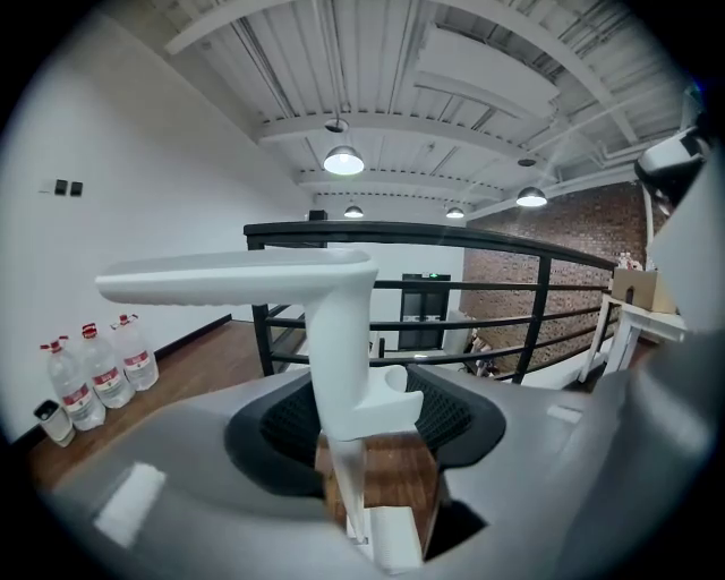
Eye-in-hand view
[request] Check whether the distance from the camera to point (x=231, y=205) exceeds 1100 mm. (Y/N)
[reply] Y
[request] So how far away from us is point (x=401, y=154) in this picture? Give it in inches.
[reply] around 118.9 in
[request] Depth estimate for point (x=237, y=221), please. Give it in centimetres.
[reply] around 197.5 cm
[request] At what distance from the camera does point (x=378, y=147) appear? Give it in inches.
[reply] around 111.6 in
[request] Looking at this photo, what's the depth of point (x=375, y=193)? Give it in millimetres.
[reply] around 5303 mm
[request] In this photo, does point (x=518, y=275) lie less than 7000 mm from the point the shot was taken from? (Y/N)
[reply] Y
